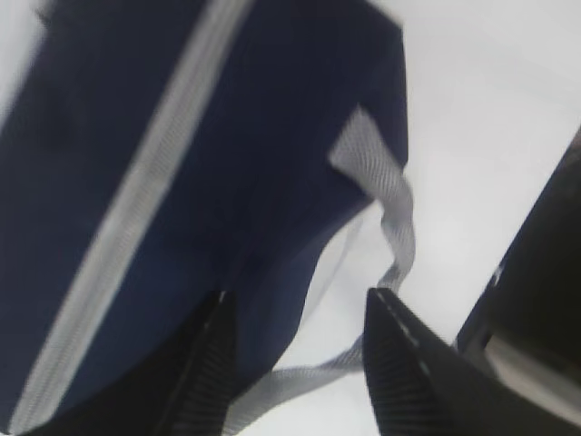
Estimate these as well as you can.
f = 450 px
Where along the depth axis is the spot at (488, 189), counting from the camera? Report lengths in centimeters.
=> 33.4 cm.
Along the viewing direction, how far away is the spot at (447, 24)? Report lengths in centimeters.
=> 33.7 cm.
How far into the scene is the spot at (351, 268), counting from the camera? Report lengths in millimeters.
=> 347 mm.
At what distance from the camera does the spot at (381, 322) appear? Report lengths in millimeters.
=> 99 mm.
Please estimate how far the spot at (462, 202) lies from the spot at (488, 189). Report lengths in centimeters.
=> 2.1 cm.
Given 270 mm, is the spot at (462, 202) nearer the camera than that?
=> No.
